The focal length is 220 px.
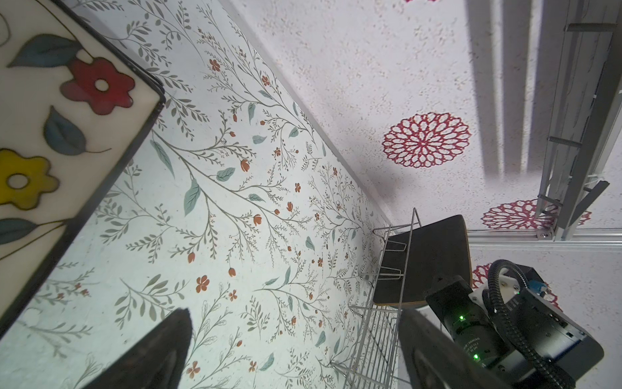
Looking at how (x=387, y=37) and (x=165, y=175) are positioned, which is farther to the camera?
(x=387, y=37)

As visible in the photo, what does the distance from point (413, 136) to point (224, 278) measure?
467mm

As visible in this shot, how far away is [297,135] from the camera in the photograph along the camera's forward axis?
1.374 ft

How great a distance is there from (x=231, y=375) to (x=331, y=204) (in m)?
0.322

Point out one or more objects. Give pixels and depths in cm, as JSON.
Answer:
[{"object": "flowered plate", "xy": [46, 133], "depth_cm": 13.5}]

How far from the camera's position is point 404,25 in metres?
0.340

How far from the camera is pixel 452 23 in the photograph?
1.083 feet

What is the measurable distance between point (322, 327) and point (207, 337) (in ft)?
0.754

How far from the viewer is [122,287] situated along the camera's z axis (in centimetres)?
18.7

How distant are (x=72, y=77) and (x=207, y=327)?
245mm

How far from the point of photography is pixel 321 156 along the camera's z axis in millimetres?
476

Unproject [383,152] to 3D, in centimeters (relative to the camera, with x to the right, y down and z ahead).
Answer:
(17.8, -9.9, 57.4)

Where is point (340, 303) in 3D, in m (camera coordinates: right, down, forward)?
(0.058, 0.212, 0.472)

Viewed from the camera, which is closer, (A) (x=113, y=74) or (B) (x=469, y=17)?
(A) (x=113, y=74)

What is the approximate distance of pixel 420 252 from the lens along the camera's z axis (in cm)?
51.8

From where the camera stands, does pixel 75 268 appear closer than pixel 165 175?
Yes

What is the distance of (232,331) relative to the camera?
0.879ft

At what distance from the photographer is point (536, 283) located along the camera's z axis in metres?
0.359
